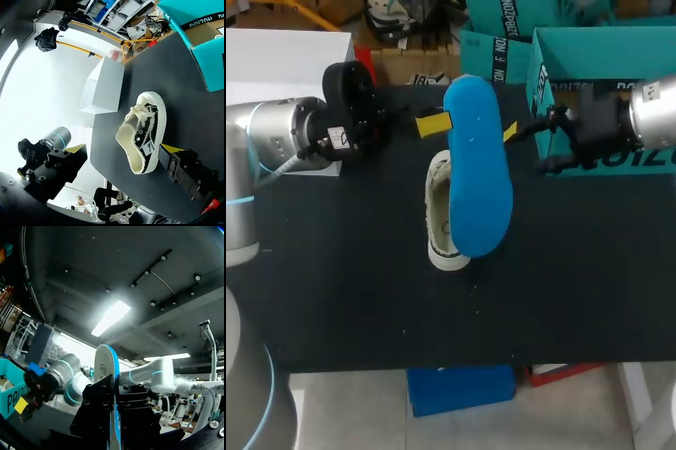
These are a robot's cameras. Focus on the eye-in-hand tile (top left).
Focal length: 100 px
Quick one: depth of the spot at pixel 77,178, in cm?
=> 136.3 cm
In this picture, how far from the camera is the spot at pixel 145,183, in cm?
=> 24.9 cm
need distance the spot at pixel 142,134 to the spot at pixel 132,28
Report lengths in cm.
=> 250.6 cm
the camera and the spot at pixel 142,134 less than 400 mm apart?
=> yep
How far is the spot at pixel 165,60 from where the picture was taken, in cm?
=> 28.9 cm
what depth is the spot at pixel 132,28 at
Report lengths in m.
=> 1.655 m
